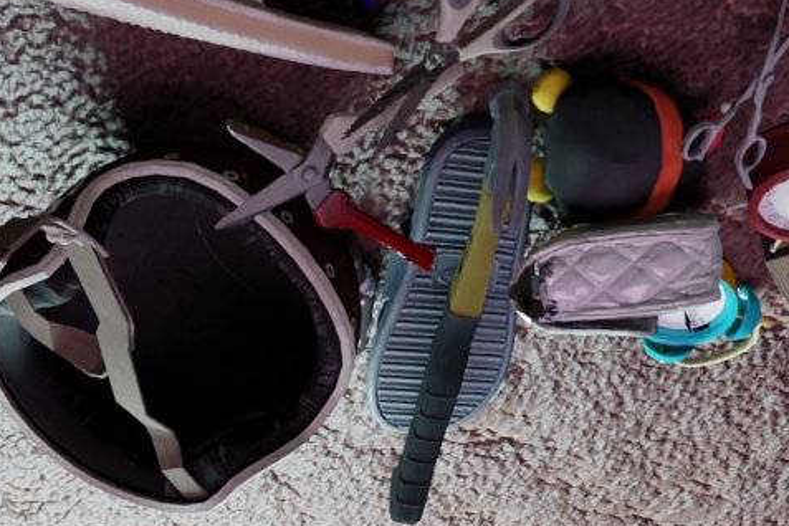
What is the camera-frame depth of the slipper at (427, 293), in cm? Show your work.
Opposite edges: (467, 115), (405, 431)
Physical size parallel to the image plane ≈ 23.2 cm
Size in the image = √((467 − 405)² + (431 − 115)²) = 322 px
Focal length ≈ 1520 px
Depth = focal length × physical size / size in the image = 1520 × 23.2 / 322 = 109.5 cm
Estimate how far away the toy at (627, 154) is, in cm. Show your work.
Opposite edges: (534, 157), (703, 157)
Physical size parallel to the image plane ≈ 11.1 cm
Size in the image = 703 − 534 = 169 px
Depth = focal length × physical size / size in the image = 1520 × 11.1 / 169 = 99.8 cm
